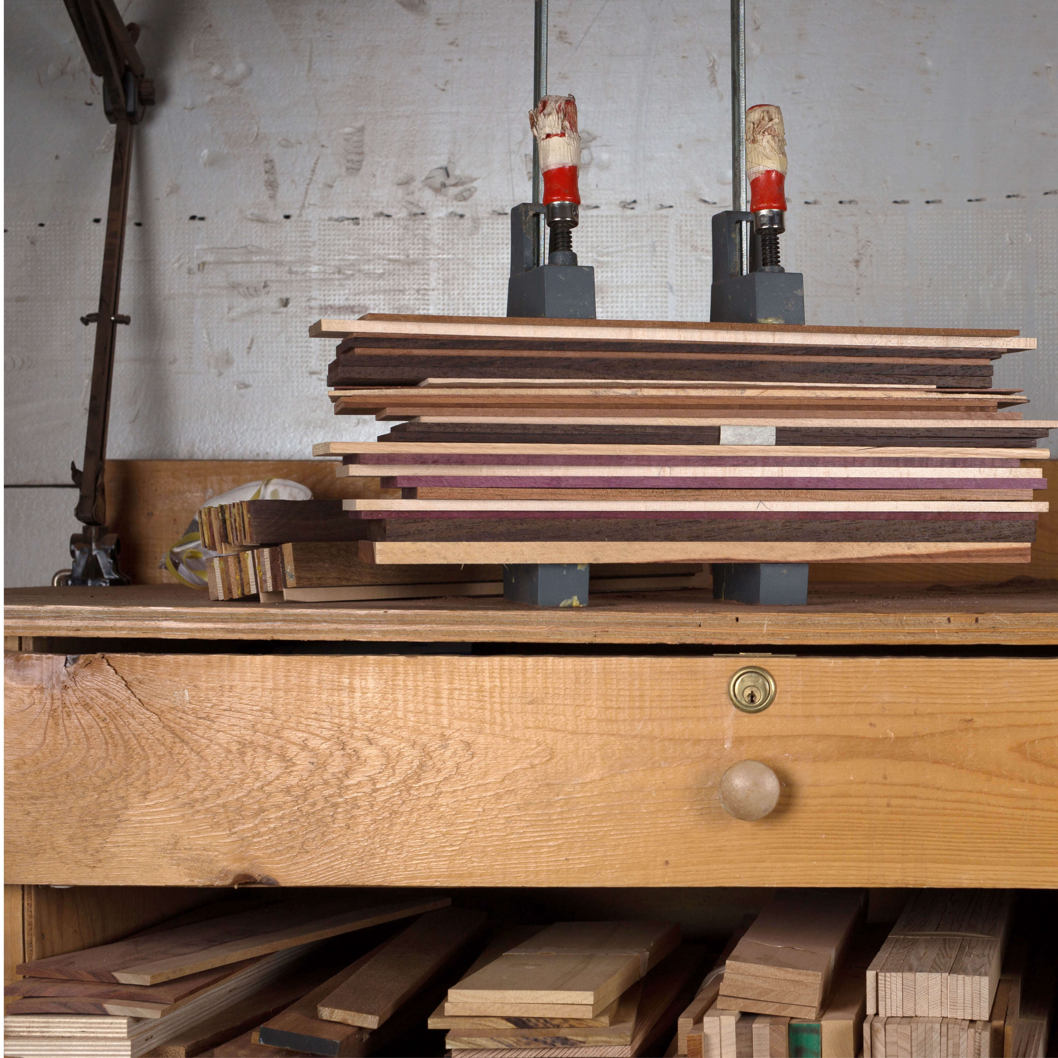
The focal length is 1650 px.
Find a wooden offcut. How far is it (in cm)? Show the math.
Pixel: (218, 942)
Edges: (18, 970), (446, 900)
Span in the image = sqrt((446 - 18)^2 + (970 - 900)^2) = 434 px
Physical span ≈ 30.7 cm
Distance from the camera = focal length * physical span / span in the image = 1650 * 30.7 / 434 = 116.7 cm
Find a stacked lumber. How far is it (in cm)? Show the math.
Pixel: (654, 351)
Edges: (310, 330), (1035, 346)
Span in the image = sqrt((1035 - 310)^2 + (346 - 330)^2) = 725 px
Physical span ≈ 47.3 cm
Distance from the camera = focal length * physical span / span in the image = 1650 * 47.3 / 725 = 107.6 cm
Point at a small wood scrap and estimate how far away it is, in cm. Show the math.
Pixel: (791, 953)
Edges: (738, 1009), (853, 890)
Span in the image = sqrt((853 - 738)^2 + (1009 - 890)^2) = 165 px
Physical span ≈ 11.0 cm
Distance from the camera = focal length * physical span / span in the image = 1650 * 11.0 / 165 = 110.0 cm
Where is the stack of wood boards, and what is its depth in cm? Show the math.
Pixel: (680, 442)
Edges: (315, 448), (1045, 453)
Span in the image = sqrt((1045 - 315)^2 + (453 - 448)^2) = 730 px
Physical span ≈ 47.6 cm
Distance from the camera = focal length * physical span / span in the image = 1650 * 47.6 / 730 = 107.6 cm
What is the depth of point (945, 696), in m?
1.028
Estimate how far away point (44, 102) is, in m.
1.521
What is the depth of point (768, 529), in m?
1.082
